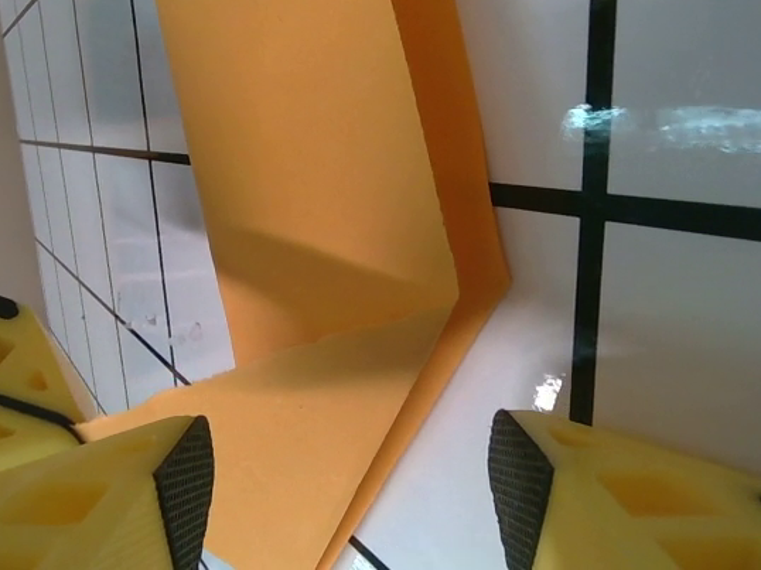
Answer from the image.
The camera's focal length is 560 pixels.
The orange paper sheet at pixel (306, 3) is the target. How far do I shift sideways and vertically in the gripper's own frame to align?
left 0.4 in / up 2.5 in
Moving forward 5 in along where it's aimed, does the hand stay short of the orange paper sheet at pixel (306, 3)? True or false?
false
